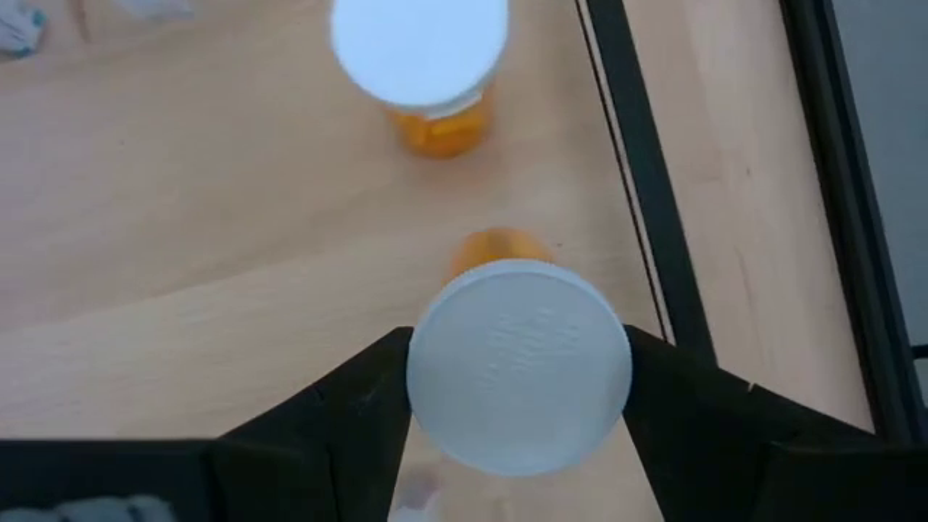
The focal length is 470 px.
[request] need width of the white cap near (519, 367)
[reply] That'd be about 4.1 centimetres.
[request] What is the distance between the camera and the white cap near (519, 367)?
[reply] The camera is 8.5 centimetres from the white cap near (519, 367).
